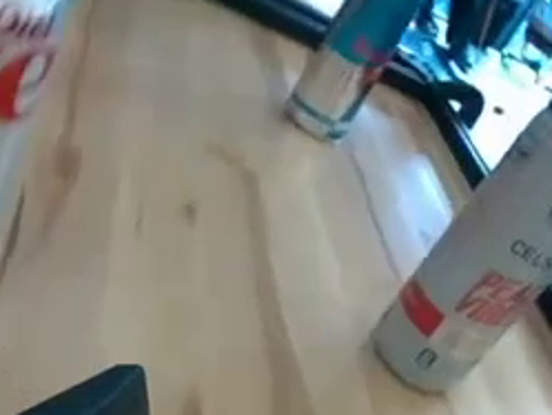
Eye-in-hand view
camera-to-point (371,318) distance - 0.410 m
range to point (244,41) - 0.697 m
point (231,147) distance from viewpoint - 0.502 m
